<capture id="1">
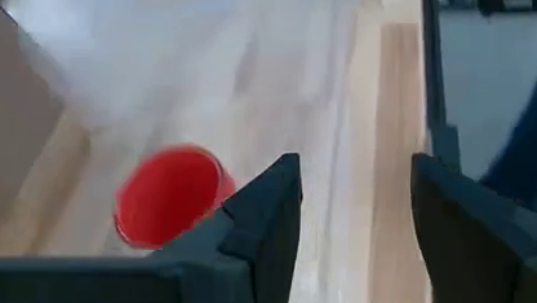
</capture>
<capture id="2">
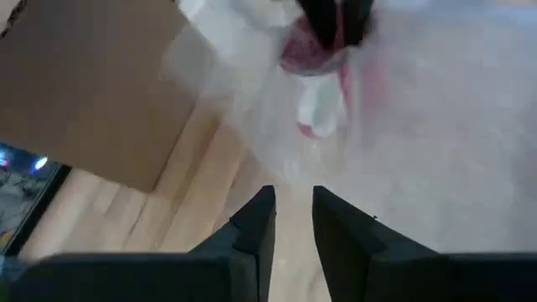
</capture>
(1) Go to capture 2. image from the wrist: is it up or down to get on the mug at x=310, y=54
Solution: up
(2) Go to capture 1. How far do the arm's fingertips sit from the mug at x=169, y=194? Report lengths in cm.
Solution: roughly 29.6 cm
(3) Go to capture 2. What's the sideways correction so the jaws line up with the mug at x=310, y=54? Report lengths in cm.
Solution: right 2.4 cm
